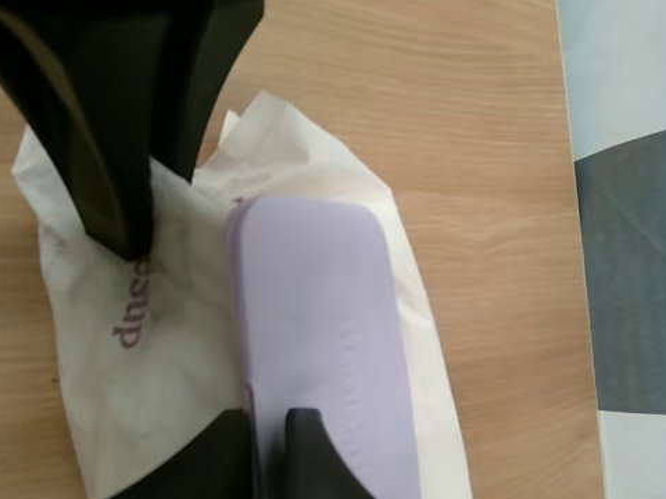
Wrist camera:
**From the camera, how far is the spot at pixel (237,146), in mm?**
182 mm.

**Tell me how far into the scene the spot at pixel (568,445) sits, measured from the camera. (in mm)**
301 mm.

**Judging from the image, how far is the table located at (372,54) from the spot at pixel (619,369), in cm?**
22.9 cm.

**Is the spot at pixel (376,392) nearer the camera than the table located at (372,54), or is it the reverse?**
The spot at pixel (376,392).

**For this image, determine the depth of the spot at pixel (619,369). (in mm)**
314 mm.

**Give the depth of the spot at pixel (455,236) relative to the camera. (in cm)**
27.7 cm.

